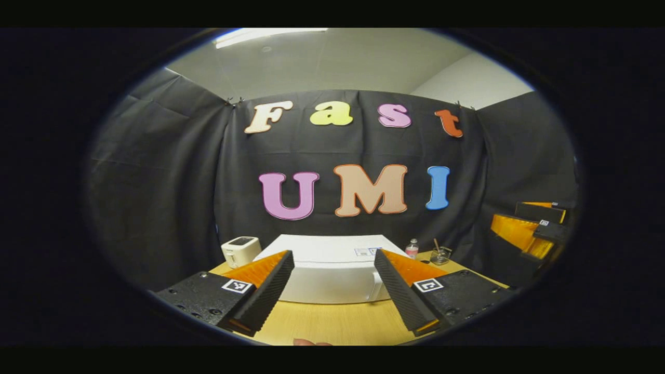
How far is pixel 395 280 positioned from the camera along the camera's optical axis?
85mm

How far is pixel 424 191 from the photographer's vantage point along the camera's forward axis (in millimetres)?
729

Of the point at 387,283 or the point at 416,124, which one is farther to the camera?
the point at 416,124

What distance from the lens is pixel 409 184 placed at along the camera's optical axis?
73.6 centimetres

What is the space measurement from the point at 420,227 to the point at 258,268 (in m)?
0.807

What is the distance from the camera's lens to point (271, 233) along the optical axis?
0.729 m

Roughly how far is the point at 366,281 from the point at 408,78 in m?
1.277

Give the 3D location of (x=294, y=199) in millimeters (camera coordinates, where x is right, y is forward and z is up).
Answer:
(-169, 733, -48)

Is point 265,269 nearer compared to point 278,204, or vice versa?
point 265,269

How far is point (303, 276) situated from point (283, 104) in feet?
2.786

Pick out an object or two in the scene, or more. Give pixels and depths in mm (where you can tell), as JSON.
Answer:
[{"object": "microwave oven", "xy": [332, 270]}, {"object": "bottle", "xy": [412, 248], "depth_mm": 610}, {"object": "glass", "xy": [441, 255]}, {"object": "table", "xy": [332, 322]}, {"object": "toaster", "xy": [240, 251], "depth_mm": 536}]

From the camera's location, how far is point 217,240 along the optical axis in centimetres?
71.3

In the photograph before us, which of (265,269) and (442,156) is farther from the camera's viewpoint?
(442,156)

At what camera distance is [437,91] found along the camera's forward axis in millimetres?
695

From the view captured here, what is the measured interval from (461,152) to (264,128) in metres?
1.002

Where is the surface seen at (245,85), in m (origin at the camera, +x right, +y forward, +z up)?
(-0.648, 0.875, 0.884)

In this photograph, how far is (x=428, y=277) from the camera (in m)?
0.076

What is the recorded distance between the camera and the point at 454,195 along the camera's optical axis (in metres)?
0.657
